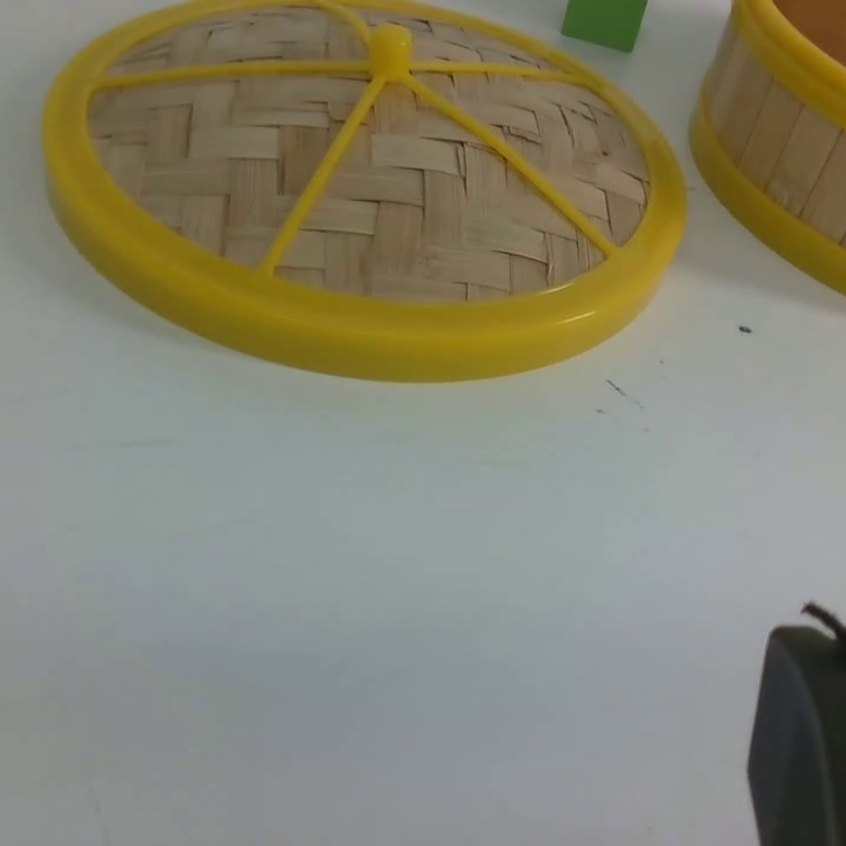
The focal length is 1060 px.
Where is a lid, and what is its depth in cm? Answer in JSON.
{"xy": [381, 156], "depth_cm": 33.2}
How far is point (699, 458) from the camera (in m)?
0.304
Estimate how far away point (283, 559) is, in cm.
25.5
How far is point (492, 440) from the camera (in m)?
0.297
